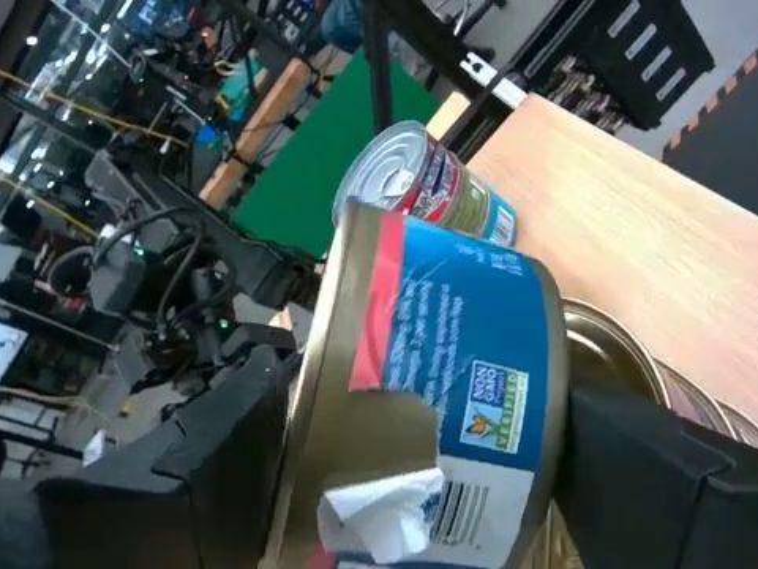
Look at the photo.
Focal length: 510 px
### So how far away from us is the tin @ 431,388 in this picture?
about 84mm

